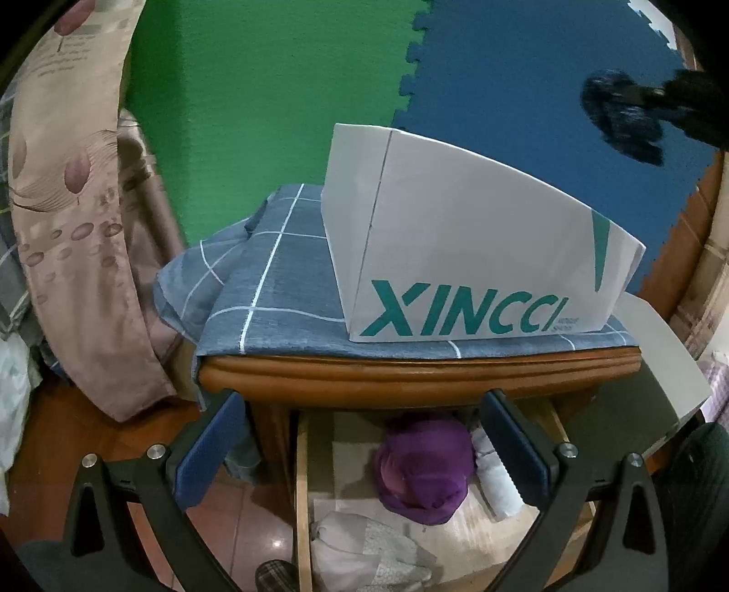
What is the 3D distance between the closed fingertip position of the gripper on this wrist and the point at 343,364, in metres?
0.024

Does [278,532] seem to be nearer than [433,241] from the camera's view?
No

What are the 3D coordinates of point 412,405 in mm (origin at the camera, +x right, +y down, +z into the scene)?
(31, 60, 166)

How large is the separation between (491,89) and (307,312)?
54.6 centimetres

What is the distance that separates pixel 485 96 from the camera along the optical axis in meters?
0.384

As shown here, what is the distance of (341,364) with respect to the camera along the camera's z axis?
0.497 ft

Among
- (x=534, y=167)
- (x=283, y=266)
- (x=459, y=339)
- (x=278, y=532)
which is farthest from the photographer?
(x=534, y=167)

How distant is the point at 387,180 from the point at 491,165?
0.163 ft

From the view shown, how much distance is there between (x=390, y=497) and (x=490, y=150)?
0.607m

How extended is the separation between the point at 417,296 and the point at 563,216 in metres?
0.102

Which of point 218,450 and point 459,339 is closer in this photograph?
point 218,450

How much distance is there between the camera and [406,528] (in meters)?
0.249

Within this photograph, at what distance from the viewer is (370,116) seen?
1.427 ft

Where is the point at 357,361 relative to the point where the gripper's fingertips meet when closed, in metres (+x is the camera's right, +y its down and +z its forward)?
(-0.002, -0.006, 0.022)

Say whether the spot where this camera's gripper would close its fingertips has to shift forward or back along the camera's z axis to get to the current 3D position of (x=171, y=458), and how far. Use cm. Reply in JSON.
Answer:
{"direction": "back", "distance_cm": 7.2}

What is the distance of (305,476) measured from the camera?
226 mm

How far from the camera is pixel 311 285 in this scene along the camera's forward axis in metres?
0.197

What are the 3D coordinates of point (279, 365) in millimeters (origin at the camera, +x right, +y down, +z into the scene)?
(-44, 30, 143)

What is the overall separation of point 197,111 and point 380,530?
0.730 metres

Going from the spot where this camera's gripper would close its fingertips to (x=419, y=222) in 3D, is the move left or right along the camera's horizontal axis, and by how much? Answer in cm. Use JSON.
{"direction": "right", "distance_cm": 2.6}

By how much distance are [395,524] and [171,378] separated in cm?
52.7

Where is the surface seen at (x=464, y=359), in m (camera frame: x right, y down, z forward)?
(0.064, 0.032, 0.168)

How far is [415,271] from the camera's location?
137 millimetres

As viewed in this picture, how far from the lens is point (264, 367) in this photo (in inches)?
5.57

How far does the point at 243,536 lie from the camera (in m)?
0.368

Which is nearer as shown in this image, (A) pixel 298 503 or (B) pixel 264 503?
(A) pixel 298 503

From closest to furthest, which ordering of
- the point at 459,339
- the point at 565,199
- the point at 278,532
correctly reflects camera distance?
the point at 565,199, the point at 459,339, the point at 278,532
